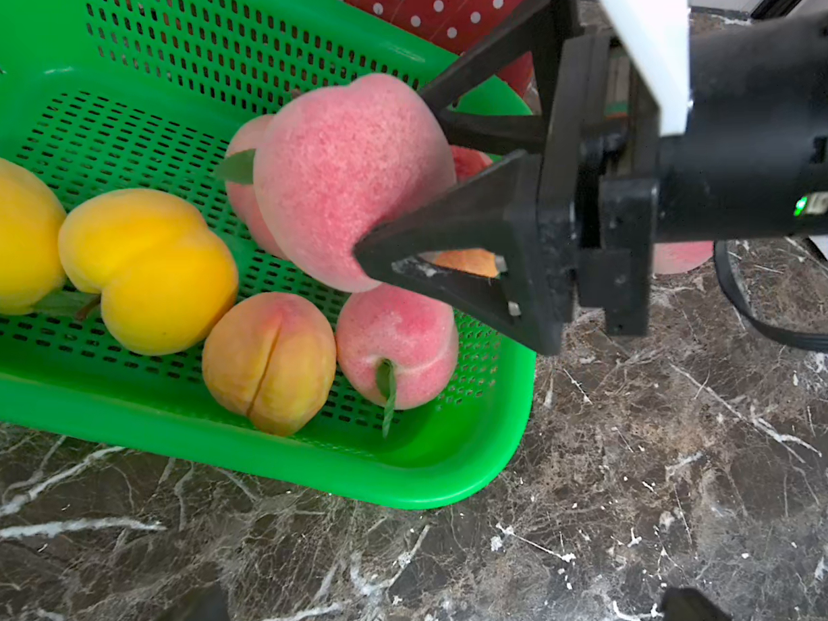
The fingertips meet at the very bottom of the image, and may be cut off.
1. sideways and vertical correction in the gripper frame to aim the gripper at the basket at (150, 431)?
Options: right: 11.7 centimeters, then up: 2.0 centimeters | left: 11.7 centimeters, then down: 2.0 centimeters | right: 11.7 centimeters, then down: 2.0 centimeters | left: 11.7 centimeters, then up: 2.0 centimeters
left: 11.7 centimeters, then down: 2.0 centimeters
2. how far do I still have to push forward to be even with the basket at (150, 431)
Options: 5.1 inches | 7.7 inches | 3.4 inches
3.4 inches
